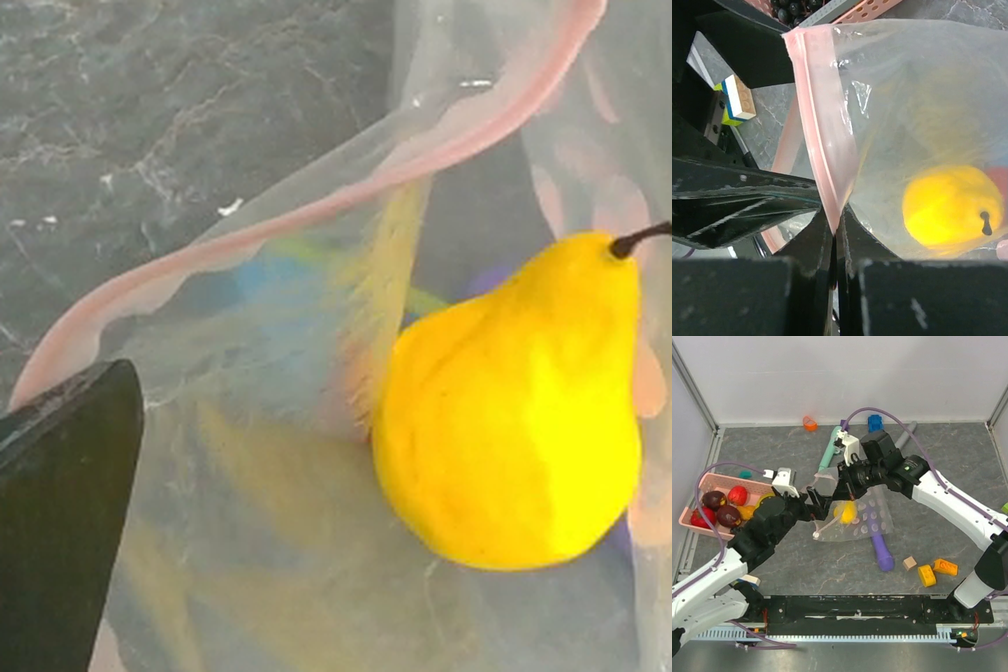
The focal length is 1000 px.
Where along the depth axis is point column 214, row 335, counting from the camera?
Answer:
approx. 36.3 cm
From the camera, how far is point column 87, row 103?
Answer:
approx. 38.1 cm
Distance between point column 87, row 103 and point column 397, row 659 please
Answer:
approx. 22.9 cm
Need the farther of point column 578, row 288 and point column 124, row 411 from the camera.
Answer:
point column 578, row 288
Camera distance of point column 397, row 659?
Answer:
approx. 34.6 cm
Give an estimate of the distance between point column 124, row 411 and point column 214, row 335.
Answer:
approx. 22.0 cm
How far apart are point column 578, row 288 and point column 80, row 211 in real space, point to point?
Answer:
approx. 20.0 cm
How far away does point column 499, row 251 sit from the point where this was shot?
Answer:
approx. 41.7 cm
